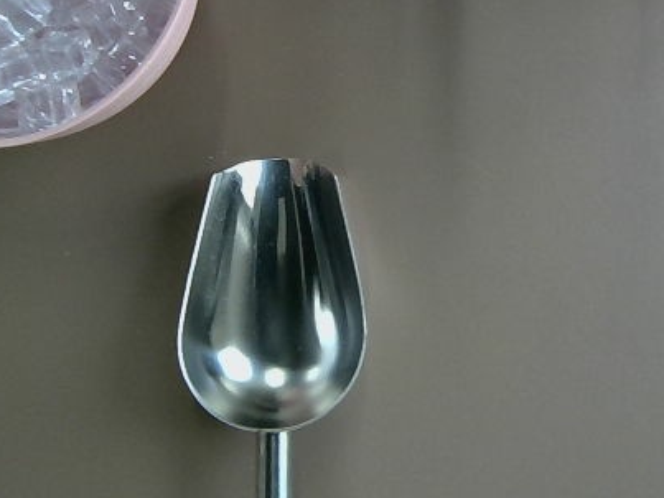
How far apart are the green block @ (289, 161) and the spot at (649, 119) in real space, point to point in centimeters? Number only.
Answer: not in the image
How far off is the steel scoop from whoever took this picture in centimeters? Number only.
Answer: 41
